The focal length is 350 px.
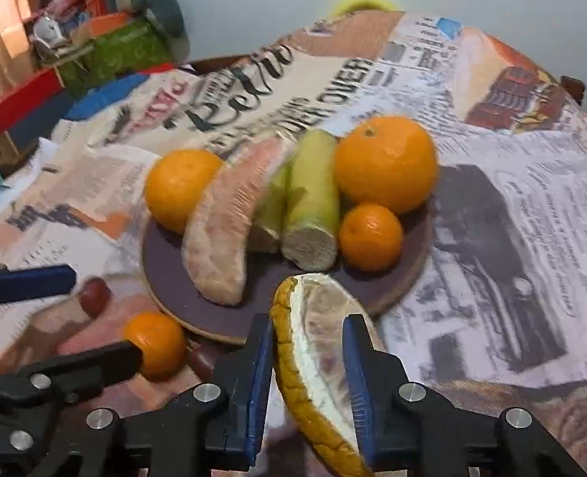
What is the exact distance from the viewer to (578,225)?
8.24 inches

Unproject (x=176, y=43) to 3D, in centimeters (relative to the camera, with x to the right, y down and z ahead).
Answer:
(-60.6, -99.7, 154.1)

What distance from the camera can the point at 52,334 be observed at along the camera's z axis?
0.190 metres

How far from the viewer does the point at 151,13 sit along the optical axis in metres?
1.322

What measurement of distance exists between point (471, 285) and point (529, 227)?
79 mm

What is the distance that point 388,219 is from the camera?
187 millimetres

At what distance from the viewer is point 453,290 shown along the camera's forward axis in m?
0.182

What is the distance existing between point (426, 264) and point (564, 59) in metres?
1.522

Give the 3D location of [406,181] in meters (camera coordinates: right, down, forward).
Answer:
(0.064, -0.032, 0.191)

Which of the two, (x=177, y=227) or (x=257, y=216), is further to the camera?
(x=177, y=227)

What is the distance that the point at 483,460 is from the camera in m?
0.059

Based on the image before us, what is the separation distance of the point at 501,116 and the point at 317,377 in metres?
0.368

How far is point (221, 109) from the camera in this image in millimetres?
428

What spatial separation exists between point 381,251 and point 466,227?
7.6 cm

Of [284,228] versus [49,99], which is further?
[49,99]

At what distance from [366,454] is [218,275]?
0.140 meters

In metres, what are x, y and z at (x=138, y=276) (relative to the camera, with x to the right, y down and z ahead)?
(-0.106, 0.026, 0.225)

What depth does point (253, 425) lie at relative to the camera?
0.236ft

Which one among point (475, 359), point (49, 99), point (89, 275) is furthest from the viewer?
point (49, 99)

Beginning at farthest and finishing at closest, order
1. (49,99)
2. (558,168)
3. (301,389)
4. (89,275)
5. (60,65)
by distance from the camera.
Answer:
(60,65) > (49,99) > (558,168) > (89,275) > (301,389)

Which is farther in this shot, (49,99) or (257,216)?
(49,99)

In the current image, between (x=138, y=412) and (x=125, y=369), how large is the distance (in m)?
0.047

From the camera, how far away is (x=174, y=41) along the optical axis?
153.2 cm
